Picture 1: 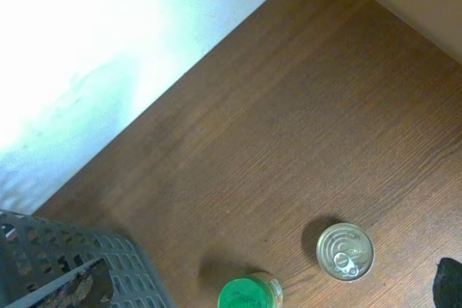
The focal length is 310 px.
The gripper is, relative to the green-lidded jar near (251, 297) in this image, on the right.
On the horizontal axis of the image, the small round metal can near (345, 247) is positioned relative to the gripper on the right.
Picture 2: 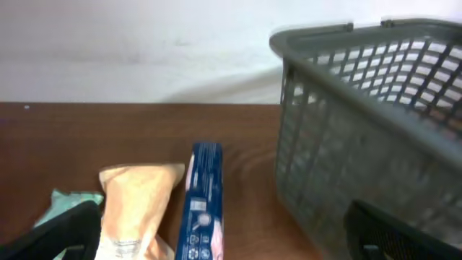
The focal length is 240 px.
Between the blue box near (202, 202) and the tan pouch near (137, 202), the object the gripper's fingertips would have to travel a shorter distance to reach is the blue box.
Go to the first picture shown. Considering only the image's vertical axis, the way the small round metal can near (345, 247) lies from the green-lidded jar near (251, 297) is up.
